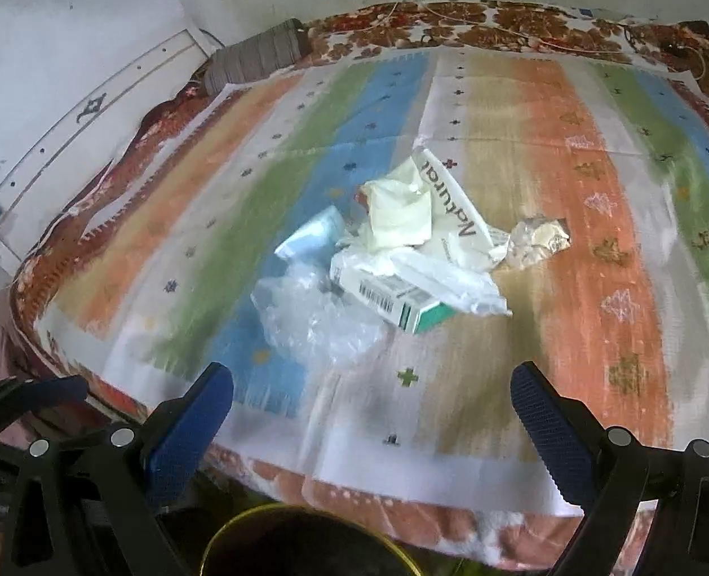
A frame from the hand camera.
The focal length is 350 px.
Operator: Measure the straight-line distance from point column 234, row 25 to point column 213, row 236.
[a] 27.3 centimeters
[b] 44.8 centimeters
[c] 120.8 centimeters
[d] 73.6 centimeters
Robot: [c] 120.8 centimeters
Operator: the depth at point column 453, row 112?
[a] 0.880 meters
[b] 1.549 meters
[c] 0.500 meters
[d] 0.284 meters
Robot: [c] 0.500 meters
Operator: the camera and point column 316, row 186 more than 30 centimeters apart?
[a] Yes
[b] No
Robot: [a] Yes
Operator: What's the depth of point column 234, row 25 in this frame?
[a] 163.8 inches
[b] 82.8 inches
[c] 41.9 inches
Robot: [c] 41.9 inches
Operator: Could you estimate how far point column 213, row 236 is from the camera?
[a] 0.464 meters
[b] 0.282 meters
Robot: [a] 0.464 meters
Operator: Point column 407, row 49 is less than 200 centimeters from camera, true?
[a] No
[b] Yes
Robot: [b] Yes
